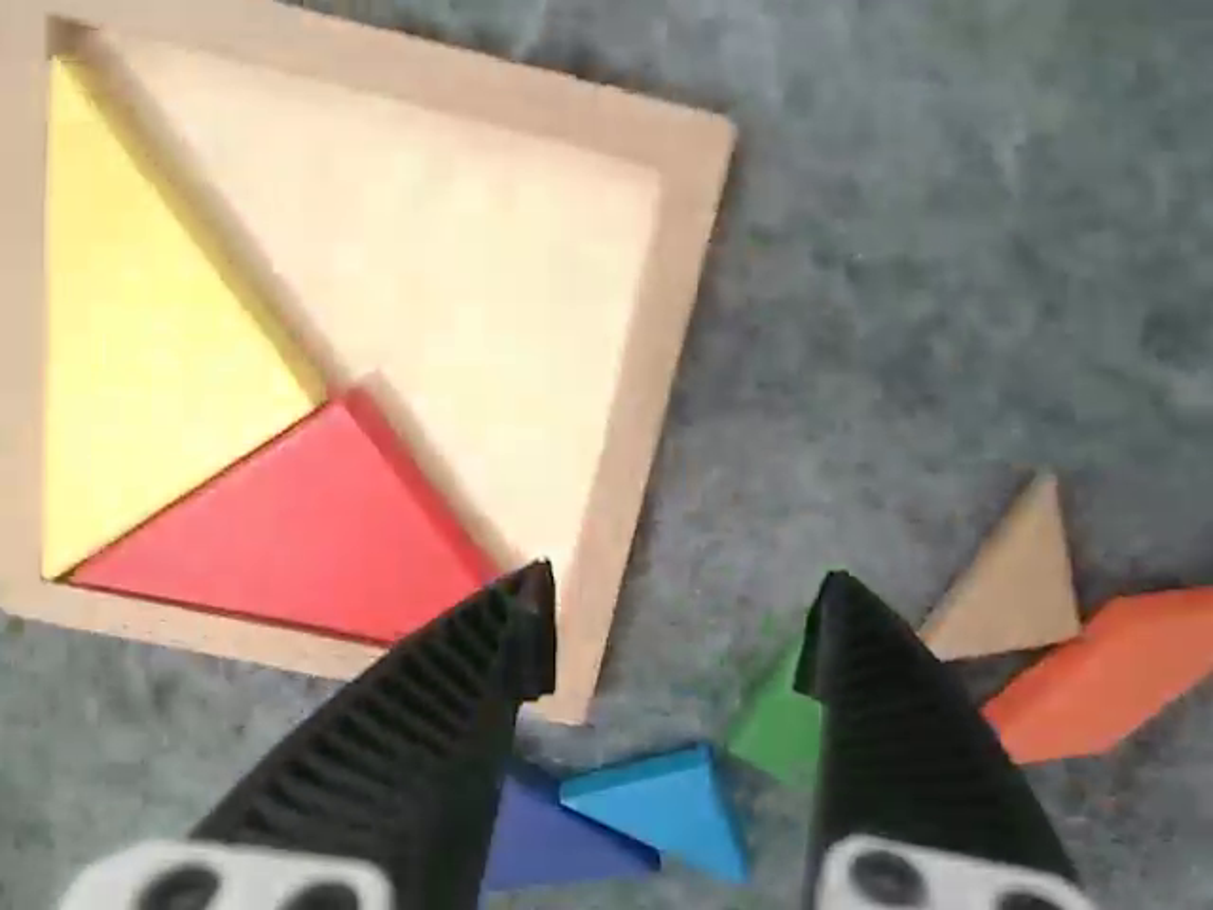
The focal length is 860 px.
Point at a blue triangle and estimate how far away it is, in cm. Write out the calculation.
Position in the image: (668, 800)
Endpoints: (649, 843), (694, 747)
Apparent span = √((694 - 649)² + (843 - 747)²) = 106 px
True span ≈ 2.4 cm
Distance = focal length · true span / apparent span = 860 · 2.4 / 106 = 19.5 cm
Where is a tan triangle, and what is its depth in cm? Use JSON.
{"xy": [1013, 598], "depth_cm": 17.3}
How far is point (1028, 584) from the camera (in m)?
0.172
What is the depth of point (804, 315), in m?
0.164
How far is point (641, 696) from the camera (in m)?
0.190
